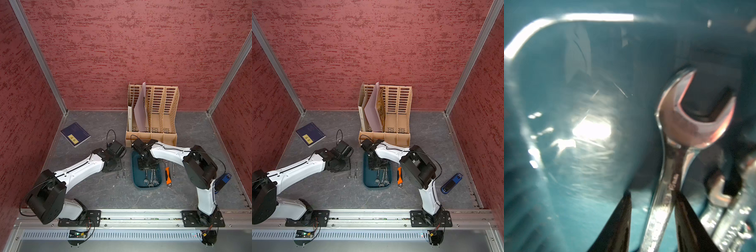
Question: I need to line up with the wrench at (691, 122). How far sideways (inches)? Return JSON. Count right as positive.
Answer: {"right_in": 0.7}

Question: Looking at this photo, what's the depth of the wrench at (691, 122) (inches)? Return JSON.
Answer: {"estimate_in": 2.6}

